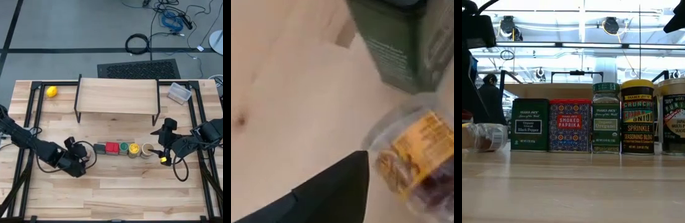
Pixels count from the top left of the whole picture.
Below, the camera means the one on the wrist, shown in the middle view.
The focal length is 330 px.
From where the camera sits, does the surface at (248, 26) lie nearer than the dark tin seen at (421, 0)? no
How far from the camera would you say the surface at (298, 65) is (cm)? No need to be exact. roughly 19 cm
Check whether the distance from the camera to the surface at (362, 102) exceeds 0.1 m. yes
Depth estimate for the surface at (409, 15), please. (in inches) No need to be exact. roughly 4 in
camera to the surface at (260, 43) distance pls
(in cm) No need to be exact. roughly 20 cm
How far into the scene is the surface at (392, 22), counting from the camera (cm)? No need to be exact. roughly 10 cm
